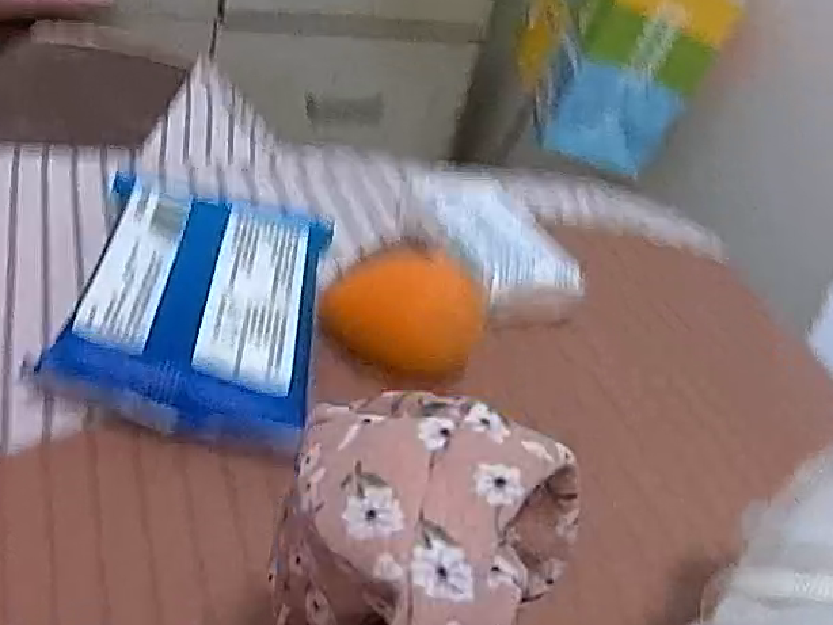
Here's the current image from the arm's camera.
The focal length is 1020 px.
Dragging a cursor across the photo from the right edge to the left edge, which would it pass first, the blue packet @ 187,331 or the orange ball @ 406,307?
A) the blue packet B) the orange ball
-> B) the orange ball
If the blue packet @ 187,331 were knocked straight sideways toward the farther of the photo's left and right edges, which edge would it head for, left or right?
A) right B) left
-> A) right
